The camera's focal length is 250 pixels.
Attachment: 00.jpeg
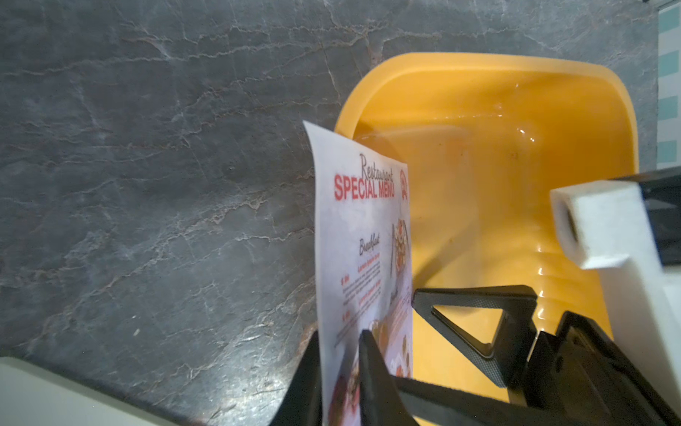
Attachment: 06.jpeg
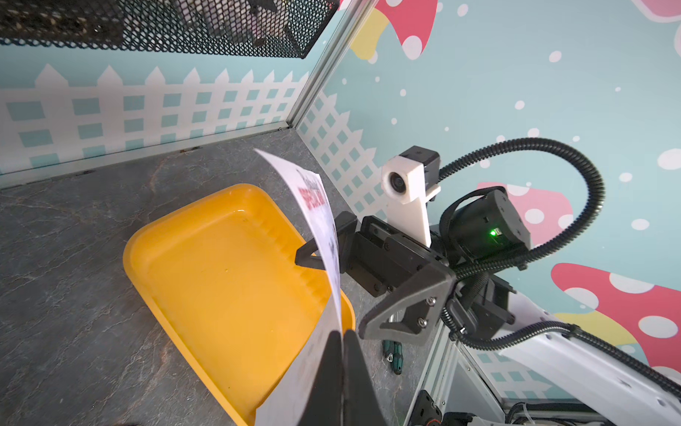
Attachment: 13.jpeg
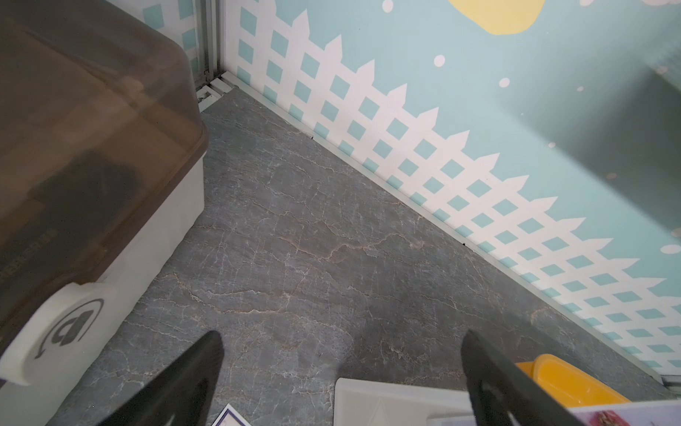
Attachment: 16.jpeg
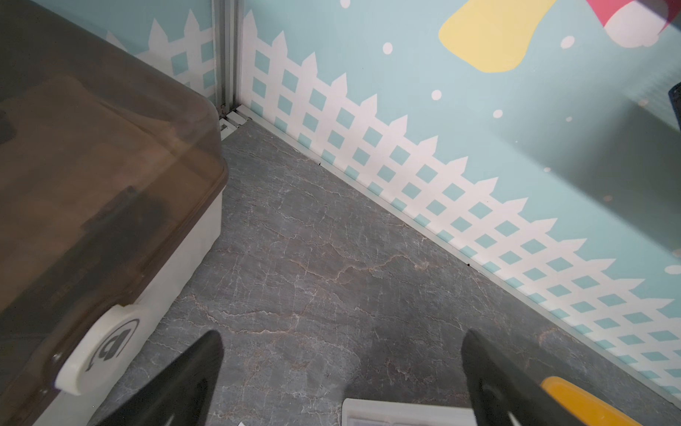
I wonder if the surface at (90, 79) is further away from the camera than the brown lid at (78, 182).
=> Yep.
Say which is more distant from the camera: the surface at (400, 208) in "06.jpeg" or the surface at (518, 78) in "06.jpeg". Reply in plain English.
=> The surface at (518, 78) in "06.jpeg" is deeper.
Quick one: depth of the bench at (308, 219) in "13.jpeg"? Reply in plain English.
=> Somewhere near 390 mm.
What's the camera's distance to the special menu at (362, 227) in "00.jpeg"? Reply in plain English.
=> Close to 96 mm.
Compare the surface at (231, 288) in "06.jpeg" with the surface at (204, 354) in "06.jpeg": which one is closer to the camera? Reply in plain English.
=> Going with the surface at (204, 354) in "06.jpeg".
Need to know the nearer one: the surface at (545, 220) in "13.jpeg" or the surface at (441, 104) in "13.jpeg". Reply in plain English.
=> Going with the surface at (441, 104) in "13.jpeg".
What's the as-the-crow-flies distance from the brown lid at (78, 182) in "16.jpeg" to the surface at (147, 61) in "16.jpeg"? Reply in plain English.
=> Straight line: 296 mm.
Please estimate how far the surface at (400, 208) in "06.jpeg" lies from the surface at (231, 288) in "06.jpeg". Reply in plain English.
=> Approximately 357 mm.
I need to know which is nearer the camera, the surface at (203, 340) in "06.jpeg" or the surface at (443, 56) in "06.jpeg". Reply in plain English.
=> The surface at (203, 340) in "06.jpeg", I think.
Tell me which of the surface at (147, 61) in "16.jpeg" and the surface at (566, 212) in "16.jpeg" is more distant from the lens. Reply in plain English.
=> The surface at (566, 212) in "16.jpeg" lies farther out.
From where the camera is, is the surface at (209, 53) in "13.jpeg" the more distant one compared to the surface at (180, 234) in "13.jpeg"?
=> Yep.
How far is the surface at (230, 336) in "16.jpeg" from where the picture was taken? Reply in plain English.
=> Estimated at 309 mm.
